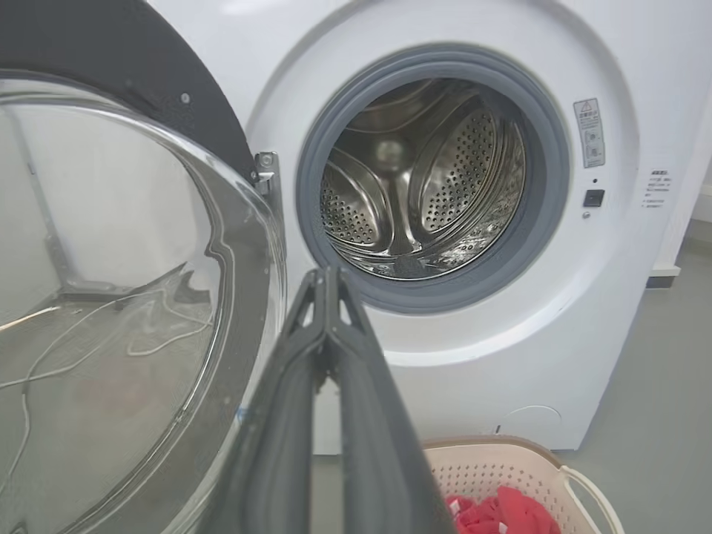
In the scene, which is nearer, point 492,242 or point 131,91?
point 131,91

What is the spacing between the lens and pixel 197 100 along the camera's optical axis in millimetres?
292

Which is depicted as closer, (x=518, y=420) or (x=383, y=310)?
(x=383, y=310)

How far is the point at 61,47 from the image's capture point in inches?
7.67

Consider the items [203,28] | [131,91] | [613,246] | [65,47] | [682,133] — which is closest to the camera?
[65,47]

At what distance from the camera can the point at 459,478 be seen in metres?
0.56

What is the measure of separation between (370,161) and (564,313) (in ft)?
1.60

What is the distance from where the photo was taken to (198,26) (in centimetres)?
35.5

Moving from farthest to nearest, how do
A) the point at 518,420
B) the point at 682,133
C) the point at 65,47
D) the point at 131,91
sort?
1. the point at 518,420
2. the point at 682,133
3. the point at 131,91
4. the point at 65,47

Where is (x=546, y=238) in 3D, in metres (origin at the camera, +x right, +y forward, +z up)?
(0.252, 0.497, 0.038)

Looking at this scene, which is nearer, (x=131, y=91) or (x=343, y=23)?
(x=131, y=91)

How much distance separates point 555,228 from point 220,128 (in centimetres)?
42.7

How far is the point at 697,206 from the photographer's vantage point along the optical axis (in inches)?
62.11

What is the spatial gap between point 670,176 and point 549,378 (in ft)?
1.06

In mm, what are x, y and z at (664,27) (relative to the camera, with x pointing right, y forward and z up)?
(322, 373, 249)

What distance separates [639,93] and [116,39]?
50.4cm

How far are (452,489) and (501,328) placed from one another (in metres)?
0.25

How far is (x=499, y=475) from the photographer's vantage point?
0.56 metres

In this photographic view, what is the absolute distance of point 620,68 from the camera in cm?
39.0

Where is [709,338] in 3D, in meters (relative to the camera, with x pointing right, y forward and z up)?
(0.933, 0.985, -0.190)

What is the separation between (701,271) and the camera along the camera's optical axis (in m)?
1.33

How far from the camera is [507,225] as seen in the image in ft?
1.74

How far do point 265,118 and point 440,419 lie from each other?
1.721ft
